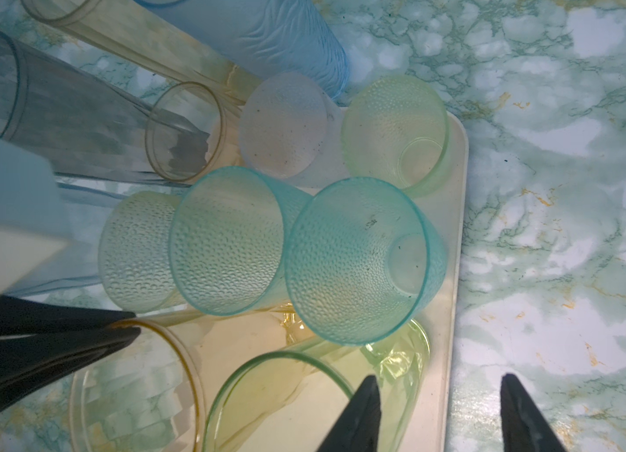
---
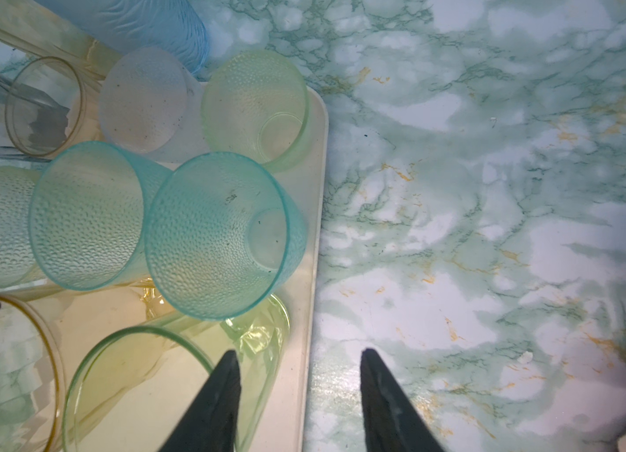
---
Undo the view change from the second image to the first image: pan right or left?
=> Right.
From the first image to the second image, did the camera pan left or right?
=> Right.
